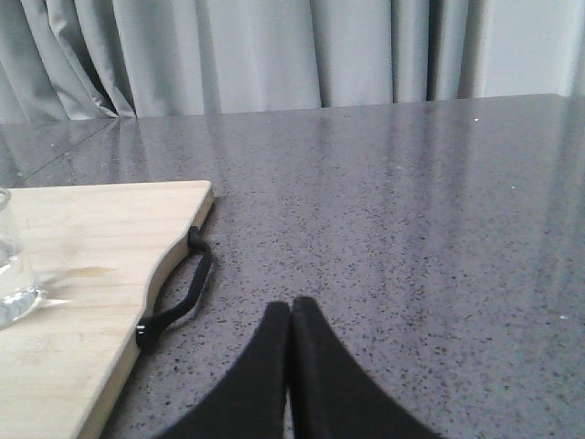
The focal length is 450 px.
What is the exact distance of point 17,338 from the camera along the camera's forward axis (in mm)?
215

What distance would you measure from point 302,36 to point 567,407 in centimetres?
58.1

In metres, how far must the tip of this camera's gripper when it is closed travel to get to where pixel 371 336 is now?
0.121

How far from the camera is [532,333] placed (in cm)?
22.3

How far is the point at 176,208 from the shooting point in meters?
0.341

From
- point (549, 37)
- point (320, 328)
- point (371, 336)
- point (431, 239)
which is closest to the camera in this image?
point (320, 328)

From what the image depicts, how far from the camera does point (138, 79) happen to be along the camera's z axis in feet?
2.217

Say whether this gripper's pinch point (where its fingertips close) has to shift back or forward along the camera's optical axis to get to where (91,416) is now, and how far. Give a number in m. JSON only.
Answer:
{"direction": "forward", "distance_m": 0.057}

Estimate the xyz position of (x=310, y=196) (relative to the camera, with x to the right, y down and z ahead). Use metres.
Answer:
(0.012, -0.012, 0.390)

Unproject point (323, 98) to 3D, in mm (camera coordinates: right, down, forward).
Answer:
(42, -175, 702)

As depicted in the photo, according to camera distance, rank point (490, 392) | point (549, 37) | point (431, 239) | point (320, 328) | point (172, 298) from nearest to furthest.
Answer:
point (320, 328), point (490, 392), point (172, 298), point (431, 239), point (549, 37)

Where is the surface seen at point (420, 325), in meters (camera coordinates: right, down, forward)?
(0.064, 0.060, 0.233)

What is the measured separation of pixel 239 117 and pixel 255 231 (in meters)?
0.367

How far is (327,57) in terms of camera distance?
0.674 meters

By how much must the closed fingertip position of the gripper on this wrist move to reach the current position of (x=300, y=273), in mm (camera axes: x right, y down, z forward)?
(2, 9, 165)

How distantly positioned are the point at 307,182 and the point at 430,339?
8.77 inches

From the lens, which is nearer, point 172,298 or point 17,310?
point 17,310

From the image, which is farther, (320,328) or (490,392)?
(490,392)

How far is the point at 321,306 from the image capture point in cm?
25.1

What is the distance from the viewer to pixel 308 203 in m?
0.377

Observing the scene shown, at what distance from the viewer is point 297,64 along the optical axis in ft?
2.184

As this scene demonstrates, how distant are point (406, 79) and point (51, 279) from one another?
0.560 meters

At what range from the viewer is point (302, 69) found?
2.193ft

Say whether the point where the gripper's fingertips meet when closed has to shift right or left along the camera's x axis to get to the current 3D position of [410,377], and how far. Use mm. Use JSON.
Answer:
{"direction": "right", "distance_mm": 51}

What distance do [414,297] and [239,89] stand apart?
0.530 meters

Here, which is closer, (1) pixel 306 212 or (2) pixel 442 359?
(2) pixel 442 359

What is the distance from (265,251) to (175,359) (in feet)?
0.345
